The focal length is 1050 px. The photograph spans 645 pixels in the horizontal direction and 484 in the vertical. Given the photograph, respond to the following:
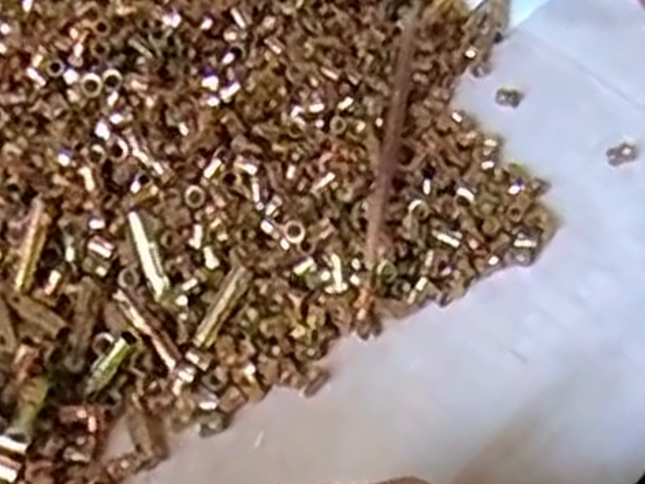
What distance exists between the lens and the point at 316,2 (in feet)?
1.751

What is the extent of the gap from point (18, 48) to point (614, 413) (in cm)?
30.2

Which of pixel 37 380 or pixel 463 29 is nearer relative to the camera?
pixel 37 380

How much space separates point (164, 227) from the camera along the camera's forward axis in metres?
0.466

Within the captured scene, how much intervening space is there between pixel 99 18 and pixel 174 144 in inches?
2.62

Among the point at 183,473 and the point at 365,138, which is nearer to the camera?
the point at 183,473

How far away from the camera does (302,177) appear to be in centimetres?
48.1

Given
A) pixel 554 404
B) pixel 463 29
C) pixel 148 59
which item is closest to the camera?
pixel 554 404

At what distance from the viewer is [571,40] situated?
0.570 metres

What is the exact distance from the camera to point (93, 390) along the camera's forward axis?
44.3cm

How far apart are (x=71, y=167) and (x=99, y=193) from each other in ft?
0.054

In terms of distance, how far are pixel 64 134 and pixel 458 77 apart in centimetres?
20.9

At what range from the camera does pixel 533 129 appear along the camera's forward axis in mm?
528

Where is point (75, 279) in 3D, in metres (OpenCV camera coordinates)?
(-0.106, 0.016, 0.457)

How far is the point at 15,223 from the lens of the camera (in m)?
0.465

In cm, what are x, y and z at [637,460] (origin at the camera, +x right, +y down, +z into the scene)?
(12.4, 8.6, 40.5)

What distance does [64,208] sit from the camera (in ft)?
1.520

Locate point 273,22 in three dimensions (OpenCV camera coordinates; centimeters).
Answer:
(-2.3, -10.6, 50.9)

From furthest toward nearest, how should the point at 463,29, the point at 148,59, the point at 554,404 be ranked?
the point at 463,29, the point at 148,59, the point at 554,404

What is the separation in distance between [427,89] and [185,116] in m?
0.133

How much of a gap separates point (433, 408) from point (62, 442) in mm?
154

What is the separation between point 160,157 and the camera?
0.469 m

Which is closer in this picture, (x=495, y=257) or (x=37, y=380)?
(x=37, y=380)
